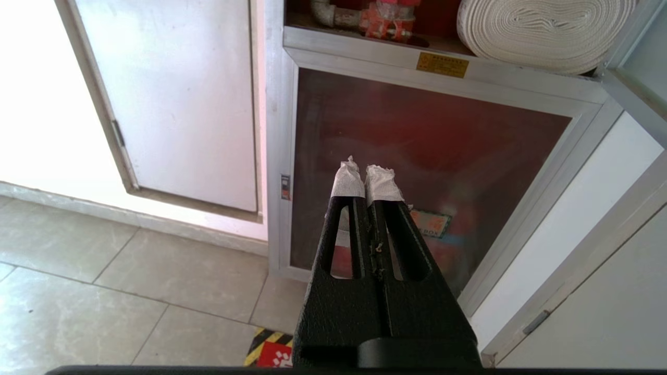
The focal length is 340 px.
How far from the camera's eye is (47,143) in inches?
48.13

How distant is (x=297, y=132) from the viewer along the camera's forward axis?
782 mm

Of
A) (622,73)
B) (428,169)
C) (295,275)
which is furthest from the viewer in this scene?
(295,275)

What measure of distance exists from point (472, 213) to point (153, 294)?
1111 millimetres

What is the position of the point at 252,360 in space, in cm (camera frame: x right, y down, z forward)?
(-26.5, 55.2, 108.9)

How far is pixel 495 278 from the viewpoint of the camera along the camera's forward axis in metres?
0.96

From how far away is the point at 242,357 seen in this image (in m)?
1.08

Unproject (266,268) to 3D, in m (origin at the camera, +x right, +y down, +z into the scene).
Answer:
(-0.269, 0.313, 1.339)

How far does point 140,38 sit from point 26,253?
97.4 centimetres

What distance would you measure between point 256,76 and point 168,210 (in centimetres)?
72.2

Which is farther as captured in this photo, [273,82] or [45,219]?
[45,219]

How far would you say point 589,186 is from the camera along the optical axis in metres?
0.66

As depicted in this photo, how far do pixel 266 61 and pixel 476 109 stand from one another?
0.43 metres

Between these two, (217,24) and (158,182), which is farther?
(158,182)

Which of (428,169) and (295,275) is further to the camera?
(295,275)

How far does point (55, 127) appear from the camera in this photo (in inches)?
45.89

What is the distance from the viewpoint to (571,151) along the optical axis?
67.6 cm

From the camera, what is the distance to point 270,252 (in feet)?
3.52

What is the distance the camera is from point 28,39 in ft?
3.18

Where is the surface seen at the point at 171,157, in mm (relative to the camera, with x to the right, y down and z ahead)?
(-578, -113, 1197)

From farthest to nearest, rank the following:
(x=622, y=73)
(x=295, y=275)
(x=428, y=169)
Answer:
(x=295, y=275), (x=428, y=169), (x=622, y=73)

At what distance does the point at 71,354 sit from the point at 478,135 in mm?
1322

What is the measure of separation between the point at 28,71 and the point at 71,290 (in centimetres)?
74.0
